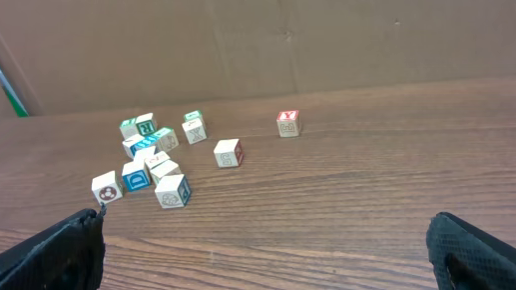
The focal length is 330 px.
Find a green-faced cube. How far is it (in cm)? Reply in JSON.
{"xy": [147, 124], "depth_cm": 61.3}
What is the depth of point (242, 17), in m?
0.615
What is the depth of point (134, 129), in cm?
61.0
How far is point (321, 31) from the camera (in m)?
0.588
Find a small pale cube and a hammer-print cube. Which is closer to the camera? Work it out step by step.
Small pale cube: pixel (173, 191), depth ≈ 39.4 cm
Hammer-print cube: pixel (288, 120), depth ≈ 49.5 cm
Depths: 39.4 < 49.5
Closer: small pale cube
